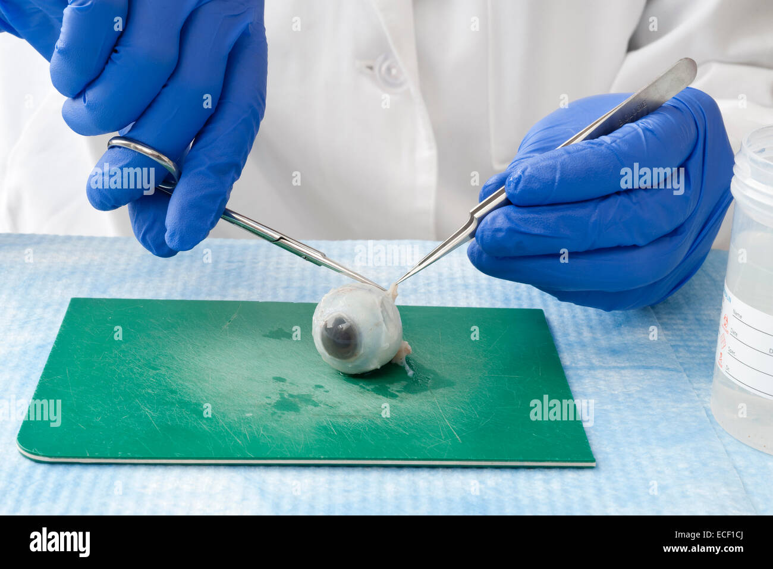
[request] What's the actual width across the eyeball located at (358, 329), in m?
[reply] About 0.030 metres, judging by the image.
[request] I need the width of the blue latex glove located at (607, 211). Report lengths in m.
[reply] roughly 0.094 metres
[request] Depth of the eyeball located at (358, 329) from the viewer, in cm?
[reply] Roughly 34.9 centimetres from the viewpoint.
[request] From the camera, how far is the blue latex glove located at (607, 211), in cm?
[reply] I'd say 35.4 centimetres.
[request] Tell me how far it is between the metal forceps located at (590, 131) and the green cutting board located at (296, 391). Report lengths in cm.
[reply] 13.1 centimetres or so.
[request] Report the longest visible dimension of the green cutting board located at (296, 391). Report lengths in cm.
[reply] around 17.2 centimetres
